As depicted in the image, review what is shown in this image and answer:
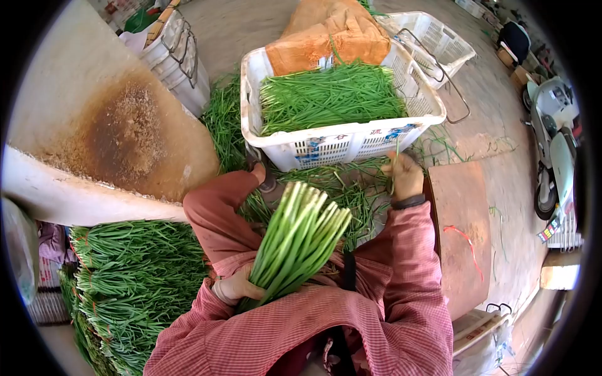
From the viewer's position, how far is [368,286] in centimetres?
39.1

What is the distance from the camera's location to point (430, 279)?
25.8 cm

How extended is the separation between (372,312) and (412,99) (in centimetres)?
79.7

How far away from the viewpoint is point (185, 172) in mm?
528

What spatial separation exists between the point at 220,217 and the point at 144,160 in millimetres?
241

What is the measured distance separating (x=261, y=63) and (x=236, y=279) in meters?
0.78

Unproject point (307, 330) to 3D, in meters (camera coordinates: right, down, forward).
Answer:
(0.013, 0.159, 0.176)

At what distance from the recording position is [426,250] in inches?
10.82

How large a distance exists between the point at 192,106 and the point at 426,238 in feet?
3.43

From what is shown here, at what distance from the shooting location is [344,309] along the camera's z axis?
193 millimetres

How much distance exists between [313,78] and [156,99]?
62.1cm

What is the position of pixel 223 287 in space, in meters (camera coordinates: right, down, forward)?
(-0.125, 0.168, 0.284)

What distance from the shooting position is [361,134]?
1.800ft

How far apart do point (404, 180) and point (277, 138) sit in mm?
327

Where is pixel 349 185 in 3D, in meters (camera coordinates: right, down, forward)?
(0.237, -0.022, 0.824)

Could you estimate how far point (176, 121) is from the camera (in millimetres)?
521

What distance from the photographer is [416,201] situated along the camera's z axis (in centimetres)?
28.9

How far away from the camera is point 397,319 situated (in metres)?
0.24
